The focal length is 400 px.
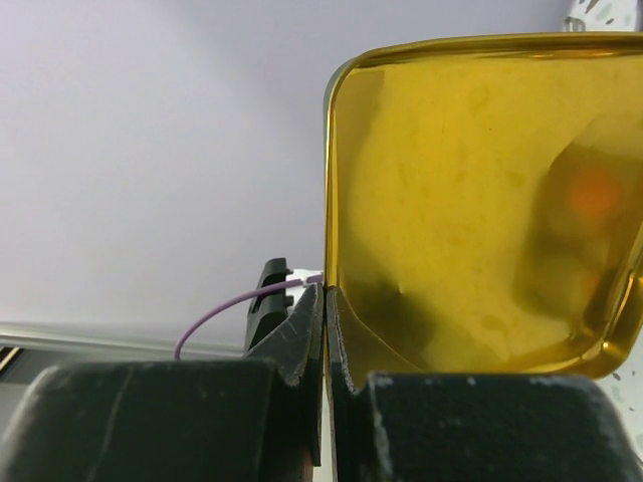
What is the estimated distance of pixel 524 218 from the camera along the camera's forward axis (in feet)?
0.630

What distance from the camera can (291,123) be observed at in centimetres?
66.6

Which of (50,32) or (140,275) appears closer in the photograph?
(50,32)

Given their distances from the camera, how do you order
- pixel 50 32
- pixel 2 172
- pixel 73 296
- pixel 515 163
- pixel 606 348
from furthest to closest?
pixel 73 296
pixel 2 172
pixel 50 32
pixel 606 348
pixel 515 163

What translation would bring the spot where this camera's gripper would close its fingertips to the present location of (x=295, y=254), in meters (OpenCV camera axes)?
(-0.064, -0.004, 0.623)

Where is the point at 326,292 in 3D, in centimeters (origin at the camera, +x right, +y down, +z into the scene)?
(-0.1, 1.5, 13.3)

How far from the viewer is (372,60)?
15.8 centimetres

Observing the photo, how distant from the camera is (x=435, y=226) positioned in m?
0.186

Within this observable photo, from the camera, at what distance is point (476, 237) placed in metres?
0.191

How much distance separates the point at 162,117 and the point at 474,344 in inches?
24.52

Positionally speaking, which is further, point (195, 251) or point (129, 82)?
point (195, 251)

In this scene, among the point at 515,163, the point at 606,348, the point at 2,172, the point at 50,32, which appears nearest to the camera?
the point at 515,163

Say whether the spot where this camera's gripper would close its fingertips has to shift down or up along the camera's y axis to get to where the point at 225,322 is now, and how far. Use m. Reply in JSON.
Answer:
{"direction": "down", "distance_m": 0.141}

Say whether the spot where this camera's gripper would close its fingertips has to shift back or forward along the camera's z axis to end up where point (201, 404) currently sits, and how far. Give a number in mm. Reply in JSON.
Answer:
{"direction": "back", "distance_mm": 118}

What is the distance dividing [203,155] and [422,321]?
1.924 feet

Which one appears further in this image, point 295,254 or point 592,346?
point 295,254

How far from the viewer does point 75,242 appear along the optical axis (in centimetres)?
71.9

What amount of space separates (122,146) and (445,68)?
63.9 centimetres

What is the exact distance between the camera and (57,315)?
77.8 centimetres

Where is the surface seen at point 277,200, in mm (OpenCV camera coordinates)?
(-94, -85, 721)

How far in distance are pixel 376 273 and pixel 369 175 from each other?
4.5cm

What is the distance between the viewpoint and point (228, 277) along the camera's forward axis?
779 mm

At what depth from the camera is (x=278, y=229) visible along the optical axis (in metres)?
0.746

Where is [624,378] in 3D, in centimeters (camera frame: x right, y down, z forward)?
(32.7, 14.5, 43.3)

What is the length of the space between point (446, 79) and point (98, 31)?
0.630 meters

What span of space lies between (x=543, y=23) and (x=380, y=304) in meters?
0.690

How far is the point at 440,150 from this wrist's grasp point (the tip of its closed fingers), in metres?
0.084
